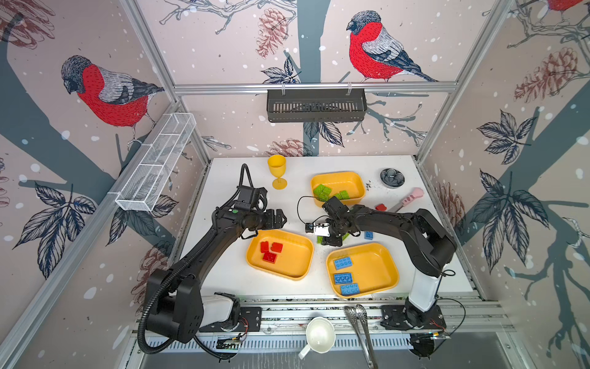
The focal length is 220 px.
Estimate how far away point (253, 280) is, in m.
0.84
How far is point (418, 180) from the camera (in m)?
1.17
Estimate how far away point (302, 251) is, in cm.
90.2
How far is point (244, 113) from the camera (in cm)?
109.2
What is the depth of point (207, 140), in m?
1.21
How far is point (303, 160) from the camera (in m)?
1.31
